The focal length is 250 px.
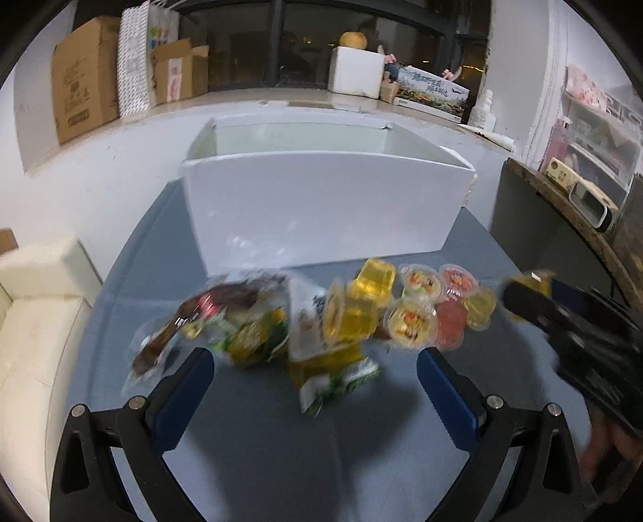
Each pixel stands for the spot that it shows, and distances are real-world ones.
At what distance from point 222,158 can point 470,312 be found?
0.264 meters

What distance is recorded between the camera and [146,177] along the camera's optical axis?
0.406 meters

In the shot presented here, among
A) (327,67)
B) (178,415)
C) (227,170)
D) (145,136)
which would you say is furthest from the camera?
(327,67)

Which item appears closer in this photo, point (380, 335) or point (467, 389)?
point (467, 389)

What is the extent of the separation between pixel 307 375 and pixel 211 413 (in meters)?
0.076

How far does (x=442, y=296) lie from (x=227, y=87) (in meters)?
1.014

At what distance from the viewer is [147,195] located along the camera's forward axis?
1.430 feet

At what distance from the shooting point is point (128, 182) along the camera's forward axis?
399 mm

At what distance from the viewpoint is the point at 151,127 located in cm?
33.6

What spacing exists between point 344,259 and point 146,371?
0.215 meters

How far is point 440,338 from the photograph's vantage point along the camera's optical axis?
0.657 ft

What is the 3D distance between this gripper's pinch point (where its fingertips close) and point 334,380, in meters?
0.042

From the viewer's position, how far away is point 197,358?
0.092 metres

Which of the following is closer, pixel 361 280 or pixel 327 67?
pixel 361 280

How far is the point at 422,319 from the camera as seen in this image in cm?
18.0

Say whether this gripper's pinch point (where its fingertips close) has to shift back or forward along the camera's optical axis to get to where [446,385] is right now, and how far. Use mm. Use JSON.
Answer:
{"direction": "back", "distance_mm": 52}

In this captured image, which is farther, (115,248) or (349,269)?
(115,248)

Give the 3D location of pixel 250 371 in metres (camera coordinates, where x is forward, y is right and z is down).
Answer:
(0.171, -0.050, 0.070)

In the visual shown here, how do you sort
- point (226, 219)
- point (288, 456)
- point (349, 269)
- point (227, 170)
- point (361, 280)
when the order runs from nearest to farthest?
point (288, 456) < point (227, 170) < point (226, 219) < point (361, 280) < point (349, 269)

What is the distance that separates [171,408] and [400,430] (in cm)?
15.2

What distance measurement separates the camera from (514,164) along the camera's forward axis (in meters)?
0.465

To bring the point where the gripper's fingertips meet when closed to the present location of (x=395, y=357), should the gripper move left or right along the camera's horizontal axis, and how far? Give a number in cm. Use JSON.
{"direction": "right", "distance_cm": 6.5}

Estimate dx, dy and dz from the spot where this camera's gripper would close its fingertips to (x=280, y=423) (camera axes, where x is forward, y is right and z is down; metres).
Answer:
(0.016, -0.025, 0.064)

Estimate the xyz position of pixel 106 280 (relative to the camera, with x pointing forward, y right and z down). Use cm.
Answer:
(21.3, -24.9, 0.2)

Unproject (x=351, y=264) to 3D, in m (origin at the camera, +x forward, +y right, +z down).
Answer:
(0.263, 0.037, -0.014)

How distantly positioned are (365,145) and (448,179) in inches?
8.02

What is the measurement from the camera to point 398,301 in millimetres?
194
